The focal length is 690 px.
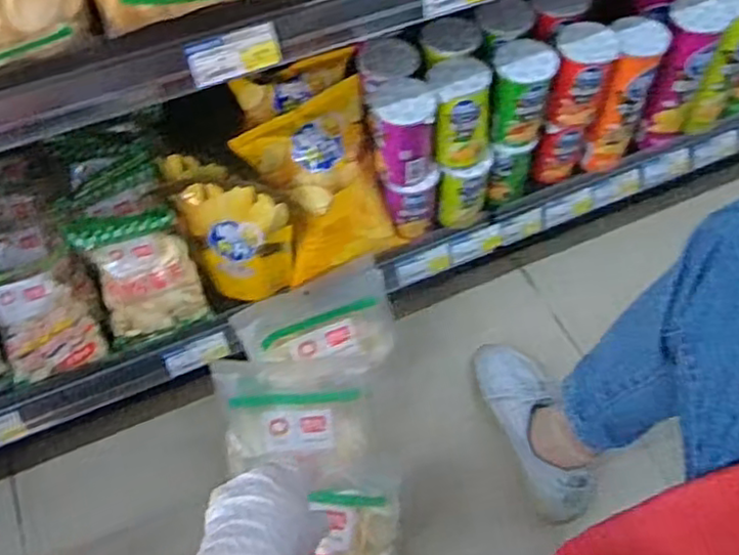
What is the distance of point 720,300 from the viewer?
1.779ft

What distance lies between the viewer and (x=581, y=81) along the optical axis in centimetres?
80.6

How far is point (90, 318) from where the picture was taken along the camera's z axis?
801 millimetres

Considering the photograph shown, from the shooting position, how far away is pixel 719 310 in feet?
1.777

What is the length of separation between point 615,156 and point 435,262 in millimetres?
301

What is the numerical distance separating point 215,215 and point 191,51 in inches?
9.37

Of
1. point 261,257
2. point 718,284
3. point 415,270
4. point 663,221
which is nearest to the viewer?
point 718,284

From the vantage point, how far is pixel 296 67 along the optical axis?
82.6 centimetres

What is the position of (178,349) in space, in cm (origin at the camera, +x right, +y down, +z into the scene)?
(-23.9, 9.0, 86.4)

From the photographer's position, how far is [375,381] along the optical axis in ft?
3.163

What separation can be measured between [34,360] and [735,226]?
71.7 cm

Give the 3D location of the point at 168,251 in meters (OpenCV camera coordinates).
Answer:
(-0.228, -0.030, 0.784)

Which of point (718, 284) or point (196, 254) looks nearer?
point (718, 284)

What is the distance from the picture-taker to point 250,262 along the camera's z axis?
832 millimetres

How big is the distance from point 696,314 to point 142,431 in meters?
0.771

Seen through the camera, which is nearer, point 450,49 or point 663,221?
point 450,49

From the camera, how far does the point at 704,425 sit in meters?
0.555

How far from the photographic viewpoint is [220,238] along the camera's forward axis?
32.24 inches

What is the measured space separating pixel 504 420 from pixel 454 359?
136 millimetres

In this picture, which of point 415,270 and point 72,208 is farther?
point 415,270

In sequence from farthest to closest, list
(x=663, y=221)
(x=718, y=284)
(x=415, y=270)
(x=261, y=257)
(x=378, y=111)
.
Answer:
(x=663, y=221), (x=415, y=270), (x=261, y=257), (x=378, y=111), (x=718, y=284)

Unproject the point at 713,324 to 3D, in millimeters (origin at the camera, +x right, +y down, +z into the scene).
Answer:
(273, 37, 548)

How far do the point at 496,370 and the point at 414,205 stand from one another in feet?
0.855
